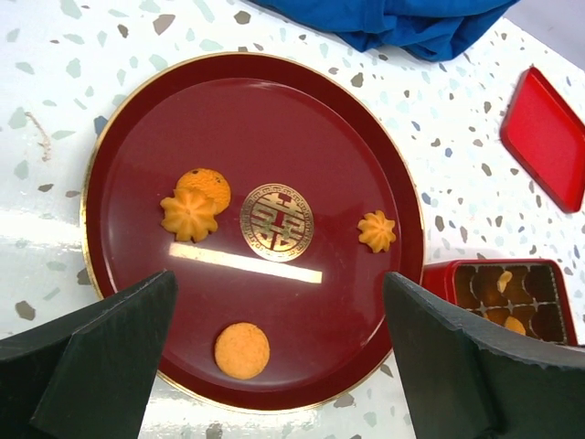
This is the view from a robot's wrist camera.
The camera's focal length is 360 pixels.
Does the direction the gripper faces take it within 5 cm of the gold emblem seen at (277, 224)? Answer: no
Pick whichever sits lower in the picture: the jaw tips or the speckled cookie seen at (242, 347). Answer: the speckled cookie seen at (242, 347)
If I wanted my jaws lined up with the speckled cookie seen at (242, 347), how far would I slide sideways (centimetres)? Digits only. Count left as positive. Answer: 3
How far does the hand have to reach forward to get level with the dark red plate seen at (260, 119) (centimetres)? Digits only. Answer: 21
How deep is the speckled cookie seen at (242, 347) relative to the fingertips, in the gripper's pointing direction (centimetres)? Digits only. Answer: 3
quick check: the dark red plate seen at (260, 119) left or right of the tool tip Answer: left
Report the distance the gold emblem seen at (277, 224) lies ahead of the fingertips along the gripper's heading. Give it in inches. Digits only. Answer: 5
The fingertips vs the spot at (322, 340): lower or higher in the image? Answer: higher
